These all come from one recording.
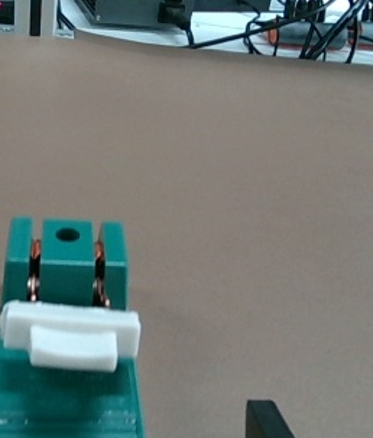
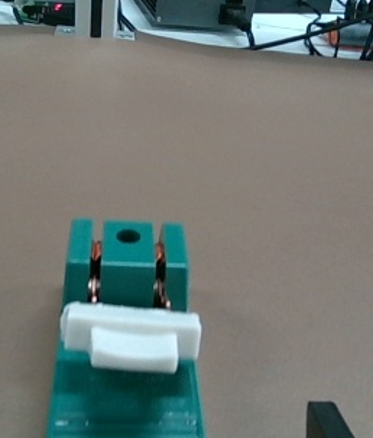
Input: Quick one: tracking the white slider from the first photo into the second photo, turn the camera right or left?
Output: right
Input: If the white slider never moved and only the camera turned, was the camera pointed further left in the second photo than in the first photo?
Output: yes
